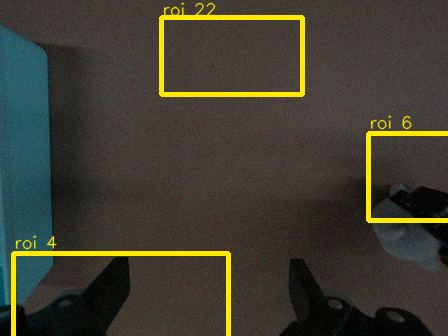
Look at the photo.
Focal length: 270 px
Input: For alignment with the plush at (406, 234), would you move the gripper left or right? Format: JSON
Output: {"answer": "right"}
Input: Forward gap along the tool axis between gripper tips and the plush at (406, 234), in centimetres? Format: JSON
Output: {"answer_cm": 17.1}
